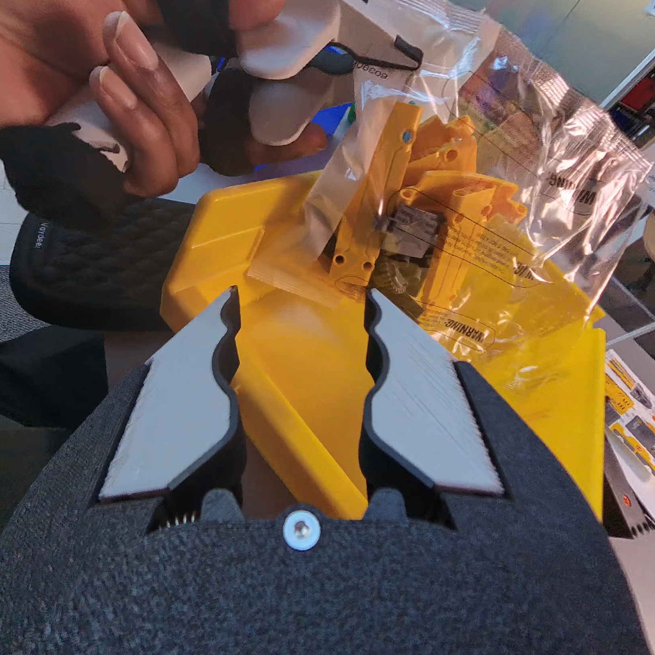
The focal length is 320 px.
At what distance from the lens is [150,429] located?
0.231ft

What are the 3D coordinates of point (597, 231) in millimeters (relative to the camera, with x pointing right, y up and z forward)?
(169, 61, 216)

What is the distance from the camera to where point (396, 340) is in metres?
0.10

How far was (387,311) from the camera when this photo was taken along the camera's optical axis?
0.385 feet

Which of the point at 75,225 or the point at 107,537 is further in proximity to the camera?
the point at 75,225

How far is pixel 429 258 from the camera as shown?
0.538 feet

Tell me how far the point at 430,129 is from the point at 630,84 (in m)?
4.50

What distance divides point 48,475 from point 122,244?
206mm

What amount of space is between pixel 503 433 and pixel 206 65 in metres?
0.19

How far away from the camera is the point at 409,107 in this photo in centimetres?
14.2

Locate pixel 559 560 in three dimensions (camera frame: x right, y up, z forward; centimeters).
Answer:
(3.7, -3.7, 5.5)

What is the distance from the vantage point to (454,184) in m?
0.15

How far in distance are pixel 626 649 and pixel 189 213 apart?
305mm

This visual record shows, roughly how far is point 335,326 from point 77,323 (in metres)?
0.19

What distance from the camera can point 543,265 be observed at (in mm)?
201

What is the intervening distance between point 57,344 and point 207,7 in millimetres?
277

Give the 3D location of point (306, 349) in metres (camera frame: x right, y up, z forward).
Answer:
(-0.018, -0.017, 0.258)

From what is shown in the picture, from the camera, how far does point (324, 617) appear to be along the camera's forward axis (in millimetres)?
44

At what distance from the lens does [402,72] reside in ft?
0.48
